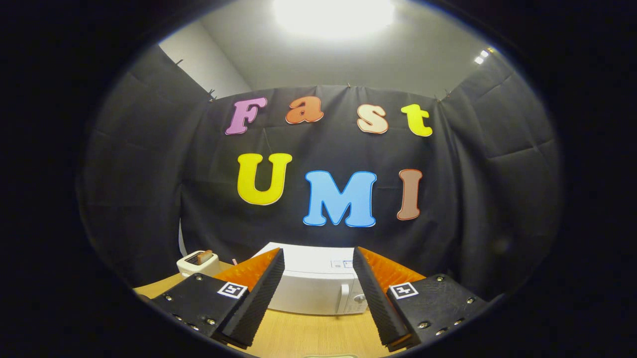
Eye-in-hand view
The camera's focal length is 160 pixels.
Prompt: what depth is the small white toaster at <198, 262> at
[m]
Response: About 0.42 metres.

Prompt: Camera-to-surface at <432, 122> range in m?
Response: About 0.79 metres.

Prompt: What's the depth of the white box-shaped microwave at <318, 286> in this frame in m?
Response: About 0.38 metres.

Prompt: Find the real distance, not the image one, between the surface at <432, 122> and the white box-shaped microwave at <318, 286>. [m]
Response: About 1.15 metres.

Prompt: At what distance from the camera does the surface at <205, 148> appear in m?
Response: About 0.82 metres.

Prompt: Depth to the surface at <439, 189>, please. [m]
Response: About 0.73 metres.

